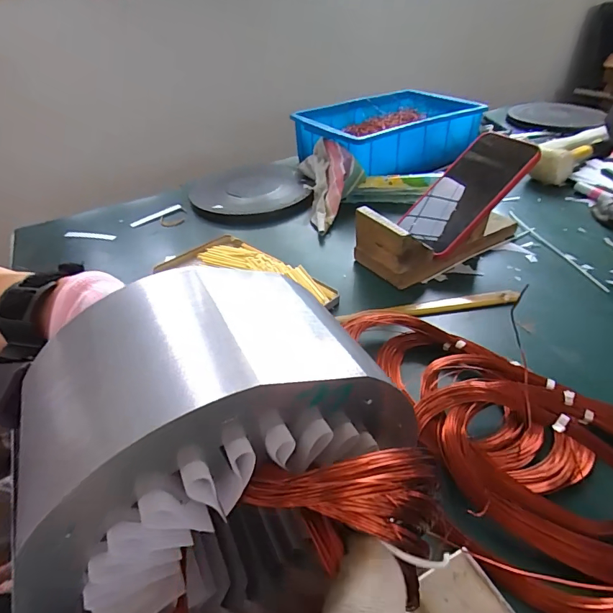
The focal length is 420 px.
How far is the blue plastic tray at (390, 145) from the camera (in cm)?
75.8
